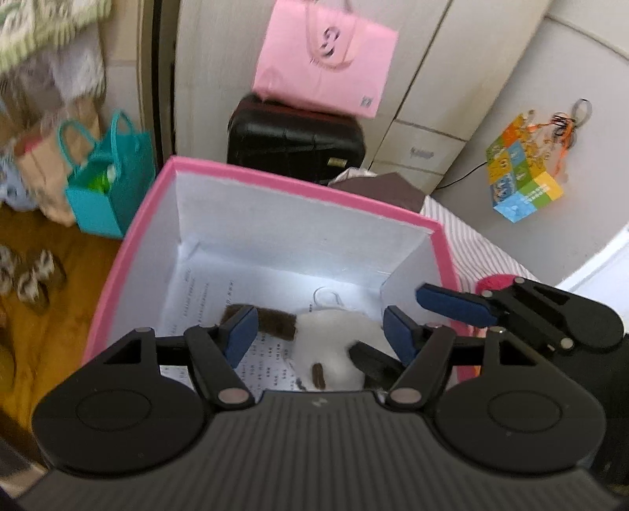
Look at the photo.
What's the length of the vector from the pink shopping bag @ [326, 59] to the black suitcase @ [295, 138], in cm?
around 21.3 cm
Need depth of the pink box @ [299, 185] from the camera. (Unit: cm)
around 19.1 cm
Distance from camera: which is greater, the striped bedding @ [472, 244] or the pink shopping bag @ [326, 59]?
the pink shopping bag
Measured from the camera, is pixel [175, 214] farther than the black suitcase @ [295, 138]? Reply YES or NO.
NO
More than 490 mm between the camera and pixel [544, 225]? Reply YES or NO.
YES
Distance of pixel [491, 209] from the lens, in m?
around 0.871 m
